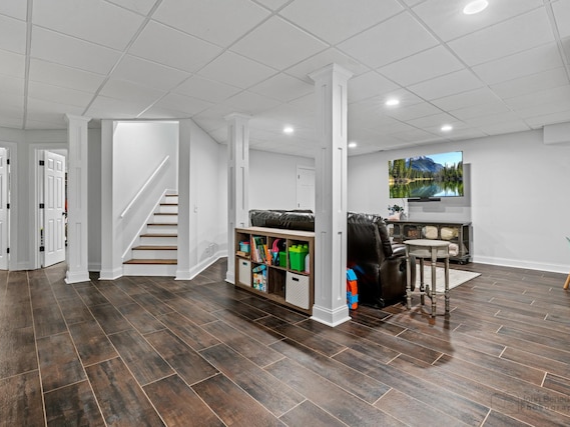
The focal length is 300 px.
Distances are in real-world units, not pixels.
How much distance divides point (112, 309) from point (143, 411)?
1899 mm

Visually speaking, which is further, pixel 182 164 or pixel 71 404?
pixel 182 164

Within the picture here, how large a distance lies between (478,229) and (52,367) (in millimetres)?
6679

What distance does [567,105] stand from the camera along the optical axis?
4.01 meters

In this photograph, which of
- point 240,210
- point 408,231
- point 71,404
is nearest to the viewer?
point 71,404

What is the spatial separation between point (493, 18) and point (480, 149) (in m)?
4.41

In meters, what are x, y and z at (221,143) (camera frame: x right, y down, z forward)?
(-1.35, -1.50, 6.47)

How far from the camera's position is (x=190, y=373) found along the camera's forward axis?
1.99 m

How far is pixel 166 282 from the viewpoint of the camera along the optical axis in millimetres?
4308

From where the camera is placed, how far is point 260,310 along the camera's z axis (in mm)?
3224

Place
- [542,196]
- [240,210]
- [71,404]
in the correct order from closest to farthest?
[71,404] < [240,210] < [542,196]

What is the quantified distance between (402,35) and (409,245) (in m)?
1.90

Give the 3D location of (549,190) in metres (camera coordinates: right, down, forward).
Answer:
(4.46, -0.39, 5.17)

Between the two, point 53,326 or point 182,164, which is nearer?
point 53,326

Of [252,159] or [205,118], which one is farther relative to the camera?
[252,159]

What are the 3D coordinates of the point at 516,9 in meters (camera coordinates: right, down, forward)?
(1.54, -1.36, 2.04)

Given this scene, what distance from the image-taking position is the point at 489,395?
5.85 feet

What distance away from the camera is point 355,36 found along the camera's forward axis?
234 cm

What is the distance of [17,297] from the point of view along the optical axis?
3610 mm

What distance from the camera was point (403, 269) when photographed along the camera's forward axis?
3566 millimetres

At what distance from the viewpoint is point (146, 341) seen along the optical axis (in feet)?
8.05

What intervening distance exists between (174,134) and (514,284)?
21.9ft

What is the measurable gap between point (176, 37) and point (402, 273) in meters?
3.25
